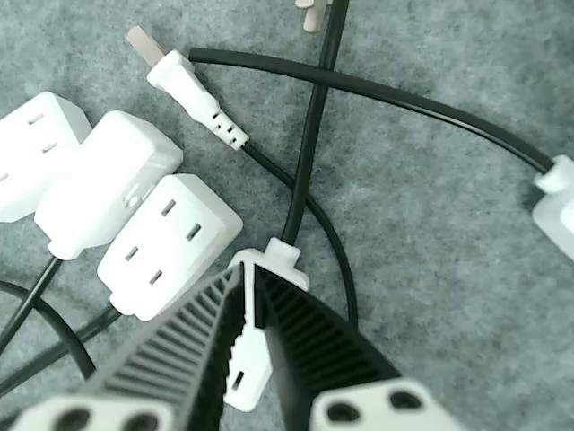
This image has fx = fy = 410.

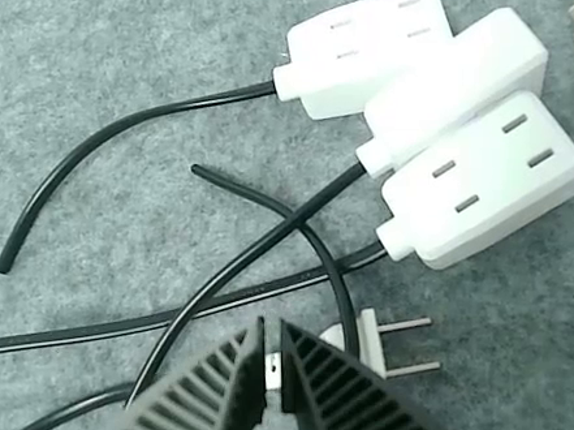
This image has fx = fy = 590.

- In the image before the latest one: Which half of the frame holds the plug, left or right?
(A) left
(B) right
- A
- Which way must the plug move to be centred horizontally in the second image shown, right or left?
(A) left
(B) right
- A
